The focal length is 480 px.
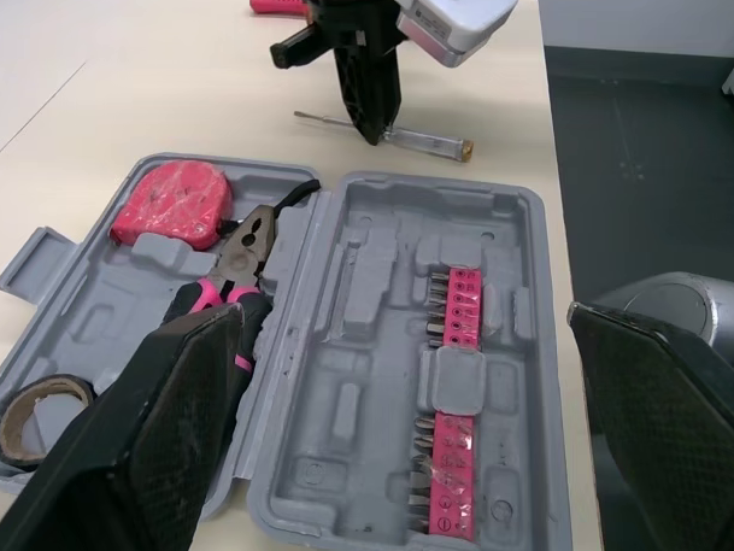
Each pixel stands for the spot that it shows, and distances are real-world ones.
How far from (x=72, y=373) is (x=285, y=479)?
0.118 m

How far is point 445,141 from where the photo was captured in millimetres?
322

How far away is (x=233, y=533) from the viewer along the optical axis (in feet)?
0.616

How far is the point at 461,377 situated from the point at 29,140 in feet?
1.167

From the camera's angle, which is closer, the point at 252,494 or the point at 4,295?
the point at 252,494

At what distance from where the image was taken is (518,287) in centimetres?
23.4

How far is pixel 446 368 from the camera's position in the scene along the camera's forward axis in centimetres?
20.8

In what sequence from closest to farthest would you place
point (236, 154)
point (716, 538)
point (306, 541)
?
1. point (716, 538)
2. point (306, 541)
3. point (236, 154)

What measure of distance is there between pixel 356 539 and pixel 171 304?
0.138 metres

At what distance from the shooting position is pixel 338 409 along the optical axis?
0.672 feet

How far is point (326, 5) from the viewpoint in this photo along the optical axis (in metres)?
0.251

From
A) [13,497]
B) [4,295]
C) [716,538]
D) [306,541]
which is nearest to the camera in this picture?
[716,538]

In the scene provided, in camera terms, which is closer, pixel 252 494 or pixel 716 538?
pixel 716 538

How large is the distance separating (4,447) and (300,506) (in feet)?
0.421

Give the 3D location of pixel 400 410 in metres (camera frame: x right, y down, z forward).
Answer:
(0.015, 0.060, 0.211)

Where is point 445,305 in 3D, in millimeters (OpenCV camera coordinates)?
(39, 15, 235)

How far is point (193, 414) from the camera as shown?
72 millimetres

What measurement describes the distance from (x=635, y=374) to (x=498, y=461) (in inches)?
5.39

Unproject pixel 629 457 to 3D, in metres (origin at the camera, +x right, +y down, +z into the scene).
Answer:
(0.044, 0.030, 0.078)

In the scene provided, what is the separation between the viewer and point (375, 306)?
0.751 feet

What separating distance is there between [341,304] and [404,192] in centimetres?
8.4

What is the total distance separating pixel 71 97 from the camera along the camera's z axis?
1.246ft

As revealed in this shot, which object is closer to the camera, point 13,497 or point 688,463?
point 688,463
